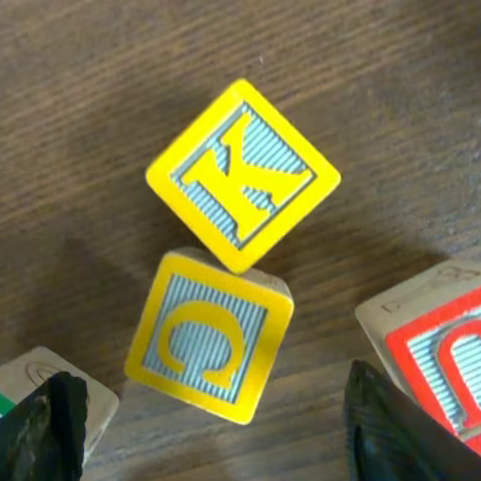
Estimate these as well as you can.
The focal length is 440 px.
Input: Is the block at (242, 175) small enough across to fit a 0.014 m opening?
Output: no
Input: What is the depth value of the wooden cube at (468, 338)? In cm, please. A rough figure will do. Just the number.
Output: 9
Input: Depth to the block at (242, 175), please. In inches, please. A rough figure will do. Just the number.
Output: 4
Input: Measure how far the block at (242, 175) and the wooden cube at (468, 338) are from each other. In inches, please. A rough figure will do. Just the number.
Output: 2
